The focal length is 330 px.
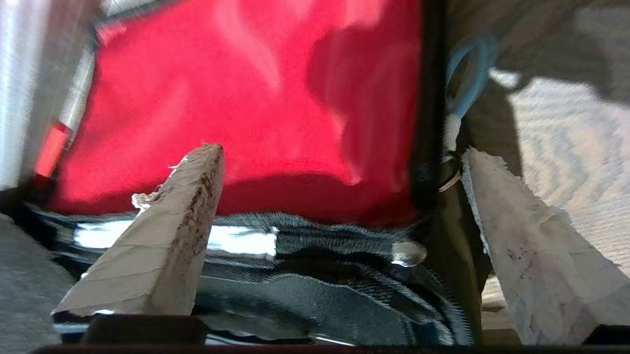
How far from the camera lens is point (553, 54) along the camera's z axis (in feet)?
0.625

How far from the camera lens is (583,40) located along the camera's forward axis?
0.183 metres

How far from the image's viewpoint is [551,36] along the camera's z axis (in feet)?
0.611

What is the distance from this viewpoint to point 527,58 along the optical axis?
0.195 m

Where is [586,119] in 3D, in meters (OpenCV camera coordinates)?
(0.170, -0.036, 0.204)

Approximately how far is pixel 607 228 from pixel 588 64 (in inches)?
5.12

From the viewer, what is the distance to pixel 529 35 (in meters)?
0.188

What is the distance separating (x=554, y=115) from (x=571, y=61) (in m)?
0.034

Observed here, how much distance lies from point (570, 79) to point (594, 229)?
12.6 centimetres

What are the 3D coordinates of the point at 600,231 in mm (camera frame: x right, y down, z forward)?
(215, 41, 245)

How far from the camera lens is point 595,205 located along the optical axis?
0.235m

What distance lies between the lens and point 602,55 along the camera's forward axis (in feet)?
0.604

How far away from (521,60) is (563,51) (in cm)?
2.1

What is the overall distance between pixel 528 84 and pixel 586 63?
3.0 centimetres

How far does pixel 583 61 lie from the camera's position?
18.8cm

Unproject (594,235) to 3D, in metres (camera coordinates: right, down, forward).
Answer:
(0.213, 0.045, 0.248)

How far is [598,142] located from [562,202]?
2.08 inches

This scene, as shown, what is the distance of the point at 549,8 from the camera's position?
177mm
